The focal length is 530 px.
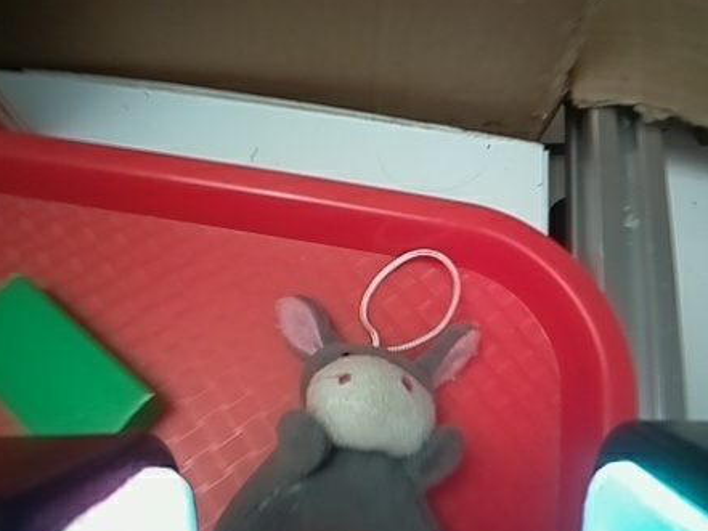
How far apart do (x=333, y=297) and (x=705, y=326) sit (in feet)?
0.45

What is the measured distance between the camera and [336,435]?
12.8cm

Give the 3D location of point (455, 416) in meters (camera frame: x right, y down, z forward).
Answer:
(0.031, 0.047, 0.162)

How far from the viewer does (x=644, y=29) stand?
0.22m

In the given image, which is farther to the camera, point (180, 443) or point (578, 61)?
point (578, 61)

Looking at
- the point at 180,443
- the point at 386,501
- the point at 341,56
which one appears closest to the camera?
the point at 386,501

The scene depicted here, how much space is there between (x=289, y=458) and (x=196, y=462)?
4.1 centimetres

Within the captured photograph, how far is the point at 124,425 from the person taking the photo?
14.5cm

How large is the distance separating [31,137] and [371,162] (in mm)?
121

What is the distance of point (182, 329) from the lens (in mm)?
171

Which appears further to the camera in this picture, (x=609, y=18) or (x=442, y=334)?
(x=609, y=18)

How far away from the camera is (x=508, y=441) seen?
0.16 m

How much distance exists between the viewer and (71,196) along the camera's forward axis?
18.7 centimetres

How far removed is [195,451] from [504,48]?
172 mm

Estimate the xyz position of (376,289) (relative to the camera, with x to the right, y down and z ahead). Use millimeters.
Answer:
(8, 8, 179)

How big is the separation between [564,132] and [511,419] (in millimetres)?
121

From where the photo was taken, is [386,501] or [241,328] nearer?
[386,501]

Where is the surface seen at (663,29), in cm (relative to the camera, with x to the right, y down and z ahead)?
(13.4, -10.3, 21.8)

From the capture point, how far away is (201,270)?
0.589ft

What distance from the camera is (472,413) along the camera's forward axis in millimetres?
163

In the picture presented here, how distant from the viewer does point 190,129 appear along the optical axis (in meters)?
0.21

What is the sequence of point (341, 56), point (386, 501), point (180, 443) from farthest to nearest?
1. point (341, 56)
2. point (180, 443)
3. point (386, 501)

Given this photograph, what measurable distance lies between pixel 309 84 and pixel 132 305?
4.28 inches
